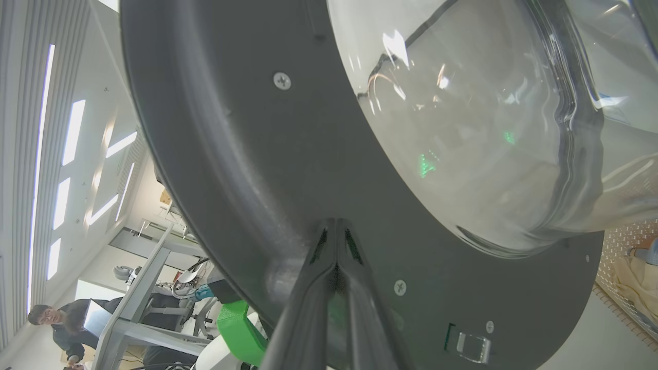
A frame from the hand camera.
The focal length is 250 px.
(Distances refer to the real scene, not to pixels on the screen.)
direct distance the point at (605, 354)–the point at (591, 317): 54 millimeters
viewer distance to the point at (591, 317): 383 millimeters
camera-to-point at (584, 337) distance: 380 millimeters
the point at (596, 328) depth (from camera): 373 millimeters
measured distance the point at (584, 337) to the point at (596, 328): 23 millimeters
